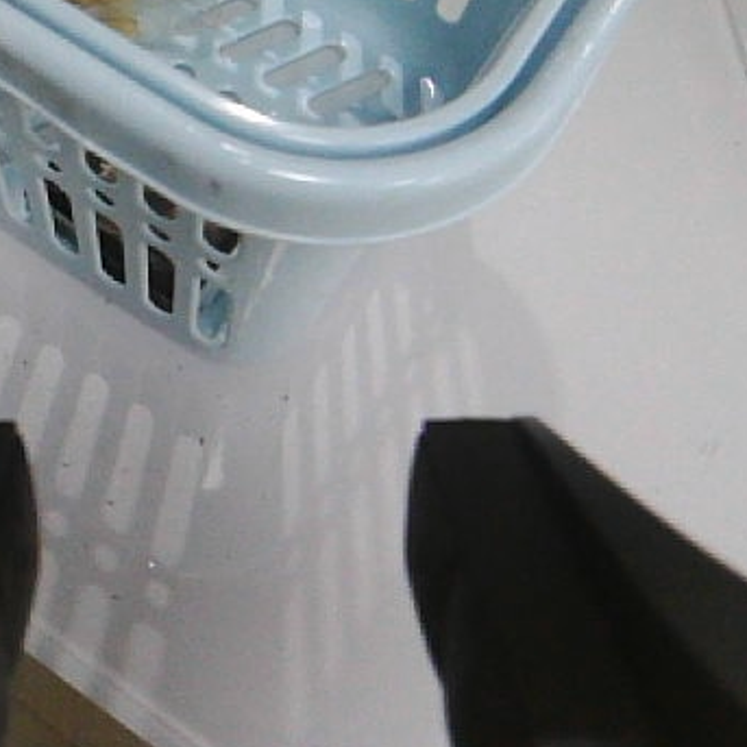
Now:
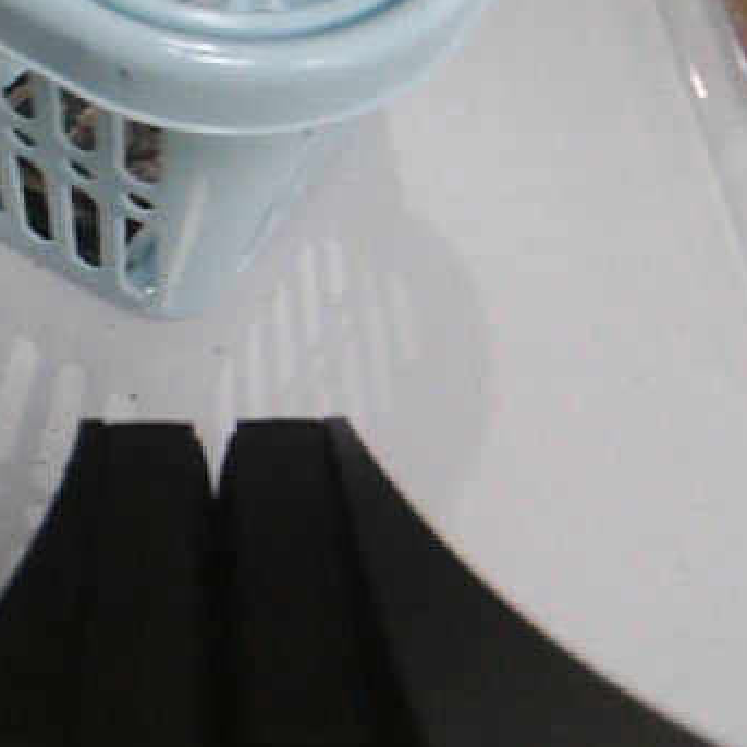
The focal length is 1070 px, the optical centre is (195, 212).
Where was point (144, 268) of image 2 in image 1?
[214, 310]
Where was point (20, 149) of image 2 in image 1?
[100, 207]
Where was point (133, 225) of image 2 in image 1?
[207, 283]
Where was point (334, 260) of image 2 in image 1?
[399, 304]
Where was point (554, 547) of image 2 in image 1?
hidden
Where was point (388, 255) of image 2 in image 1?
[454, 301]
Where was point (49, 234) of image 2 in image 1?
[123, 278]
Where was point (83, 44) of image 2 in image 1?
[175, 155]
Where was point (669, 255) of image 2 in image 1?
[741, 310]
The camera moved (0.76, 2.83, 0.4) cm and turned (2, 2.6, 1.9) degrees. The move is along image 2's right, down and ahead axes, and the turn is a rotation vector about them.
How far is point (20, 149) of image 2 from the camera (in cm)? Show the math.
In image 1: (100, 207)
Lens distortion: small
Without the rotation = (100, 207) rotated by (-2, -2.6, -1.9) degrees = (51, 248)
Disparity in y = 248 - 149 = 99 px
Pixels from centre = 248 - 212 = 36 px
Depth = (focal length · move down - pixels from centre · move ahead) / disparity = (1070 · 2.83 - 36 · 0.4) / 99 = (3028.1 - 14.4) / 99 = 3013.7 / 99 = 30.4 cm
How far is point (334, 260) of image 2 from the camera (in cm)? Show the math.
In image 1: (399, 304)
Lens distortion: small
Without the rotation = (399, 304) rotated by (-2, -2.6, -1.9) degrees = (353, 335)
Disparity in y = 335 - 260 = 75 px
Pixels from centre = 335 - 212 = 123 px
Depth = (focal length · move down - pixels from centre · move ahead) / disparity = (1070 · 2.83 - 123 · 0.4) / 75 = (3028.1 - 49.2) / 75 = 2978.9 / 75 = 39.7 cm
